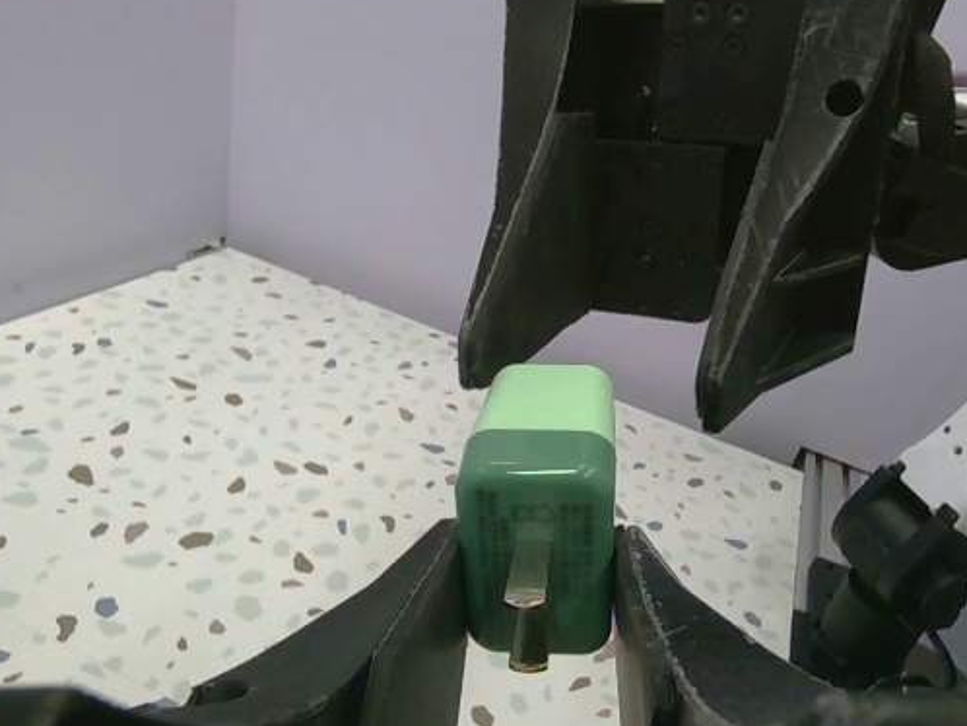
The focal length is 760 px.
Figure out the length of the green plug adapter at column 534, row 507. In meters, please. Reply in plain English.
Taking its longest dimension, the green plug adapter at column 534, row 507 measures about 0.058 m.
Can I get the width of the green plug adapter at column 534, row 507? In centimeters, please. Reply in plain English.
The width across the green plug adapter at column 534, row 507 works out to 2.6 cm.
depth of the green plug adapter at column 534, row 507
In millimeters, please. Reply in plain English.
The range from the camera to the green plug adapter at column 534, row 507 is 124 mm.
